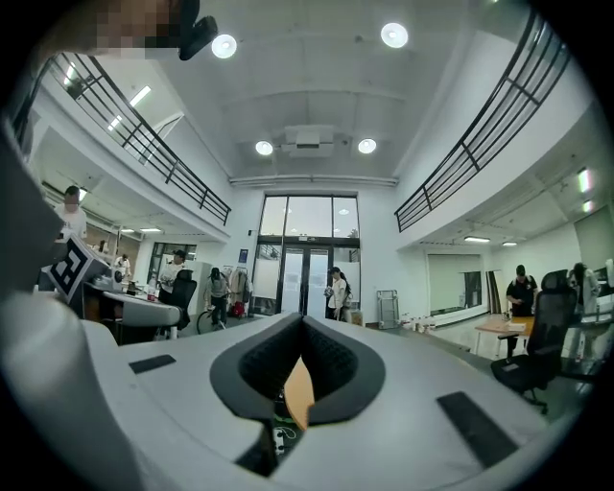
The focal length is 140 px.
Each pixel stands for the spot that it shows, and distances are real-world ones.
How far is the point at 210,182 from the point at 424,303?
740.9cm

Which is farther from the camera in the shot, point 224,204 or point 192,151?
point 224,204

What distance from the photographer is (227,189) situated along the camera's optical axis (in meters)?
4.668

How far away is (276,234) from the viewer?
469.8cm

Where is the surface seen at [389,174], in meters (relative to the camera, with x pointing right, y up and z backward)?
(2.933, 2.343, -4.142)

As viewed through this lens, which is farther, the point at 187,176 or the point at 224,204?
the point at 224,204

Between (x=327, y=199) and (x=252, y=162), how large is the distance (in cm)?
324.0

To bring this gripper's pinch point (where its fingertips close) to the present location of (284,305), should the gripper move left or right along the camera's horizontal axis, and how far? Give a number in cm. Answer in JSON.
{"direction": "left", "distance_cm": 52.1}

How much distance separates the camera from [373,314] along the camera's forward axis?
3.598 metres

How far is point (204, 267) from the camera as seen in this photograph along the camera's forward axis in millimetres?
4020

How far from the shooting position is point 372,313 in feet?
11.848

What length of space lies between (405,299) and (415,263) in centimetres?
118.4

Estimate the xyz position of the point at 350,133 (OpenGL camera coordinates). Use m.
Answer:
(1.510, 3.444, -3.760)

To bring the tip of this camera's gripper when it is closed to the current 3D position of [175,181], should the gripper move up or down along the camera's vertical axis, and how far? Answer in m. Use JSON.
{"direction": "up", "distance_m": 1.470}

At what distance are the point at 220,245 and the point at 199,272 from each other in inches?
43.79

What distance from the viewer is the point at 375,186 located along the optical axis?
14.986 ft

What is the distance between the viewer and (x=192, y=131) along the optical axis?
2.679 meters

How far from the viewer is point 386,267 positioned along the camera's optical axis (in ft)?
12.786

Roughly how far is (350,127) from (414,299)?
216.90 inches

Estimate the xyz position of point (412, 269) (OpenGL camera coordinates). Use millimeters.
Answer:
(3340, -791, -3763)

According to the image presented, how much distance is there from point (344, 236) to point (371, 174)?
2.438 m

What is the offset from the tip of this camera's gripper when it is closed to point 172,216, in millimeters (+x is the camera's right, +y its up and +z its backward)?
(-3028, 702, -2578)

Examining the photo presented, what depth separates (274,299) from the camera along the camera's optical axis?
13.682 feet

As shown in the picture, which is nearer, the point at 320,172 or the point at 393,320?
the point at 393,320

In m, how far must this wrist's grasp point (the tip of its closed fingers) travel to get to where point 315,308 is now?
4.314
